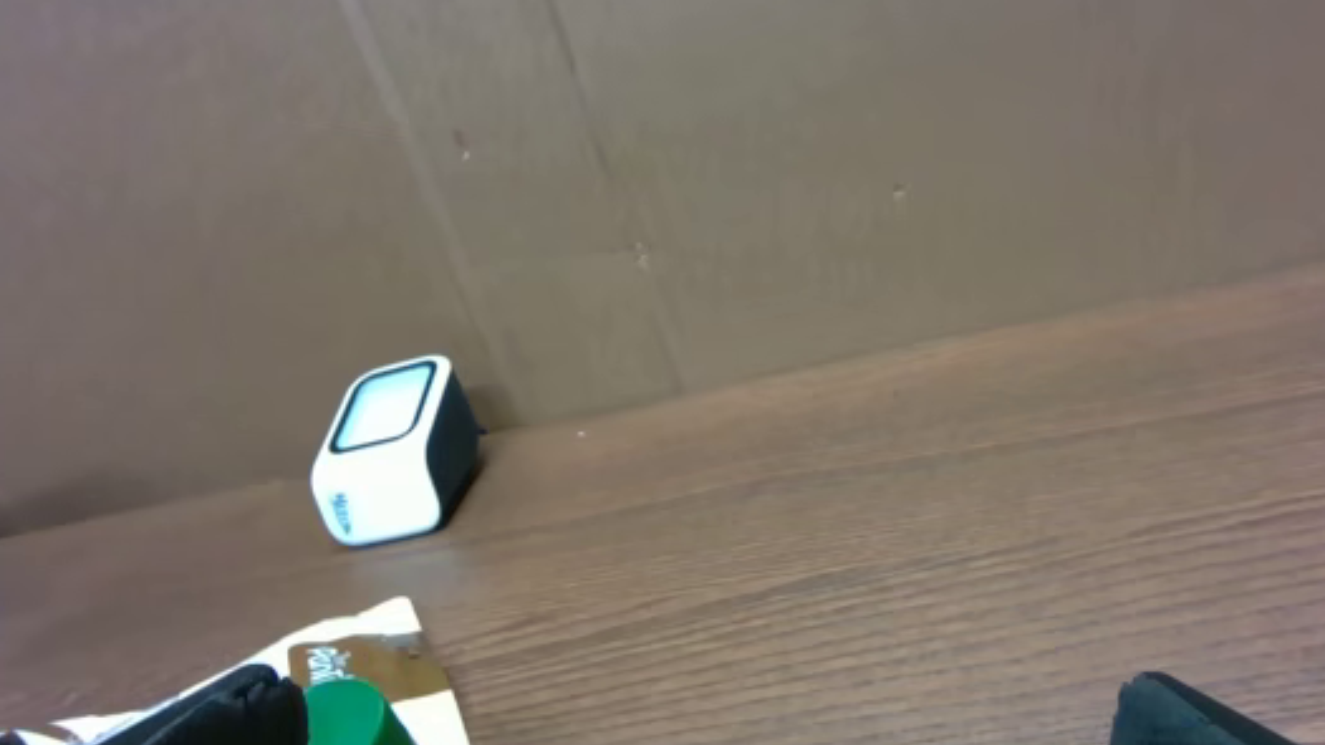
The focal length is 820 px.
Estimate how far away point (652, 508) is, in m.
0.512
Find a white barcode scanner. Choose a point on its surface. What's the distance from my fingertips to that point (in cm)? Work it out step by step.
Where the fingertips would meet: pixel (722, 710), depth ≈ 9.5 cm
White barcode scanner: pixel (392, 473), depth ≈ 54.9 cm
Ahead = object depth - fingertip depth = 54.9 - 9.5 = 45.4 cm
Right of the fingertips ≈ -22.3 cm
Down from the fingertips ≈ 0.8 cm
Straight-line distance = √(ahead² + right² + down²) = √(45.4² + (-22.3)² + 0.8²) = 50.6 cm
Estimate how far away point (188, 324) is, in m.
0.712
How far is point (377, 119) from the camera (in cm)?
59.8
